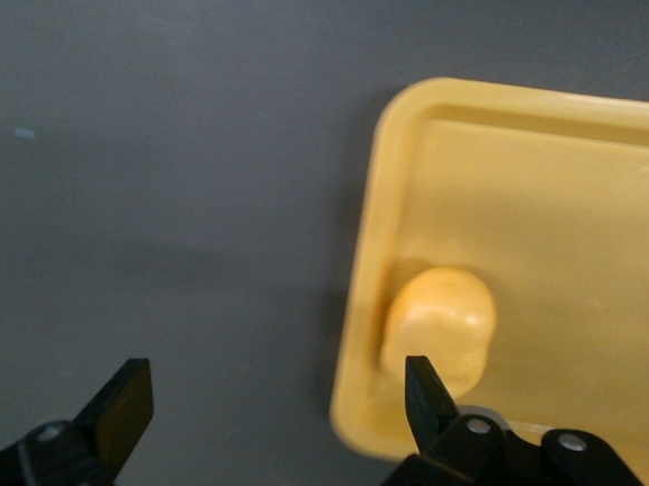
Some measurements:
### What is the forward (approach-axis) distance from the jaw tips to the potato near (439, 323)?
0.092 meters

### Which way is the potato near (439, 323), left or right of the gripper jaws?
Right

